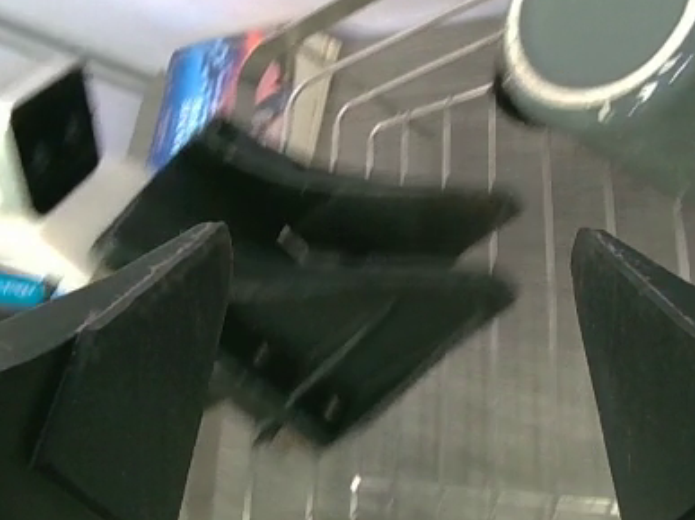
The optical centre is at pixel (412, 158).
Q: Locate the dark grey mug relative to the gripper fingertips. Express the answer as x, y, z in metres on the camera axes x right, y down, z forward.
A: (0.074, -0.050, 0.045)
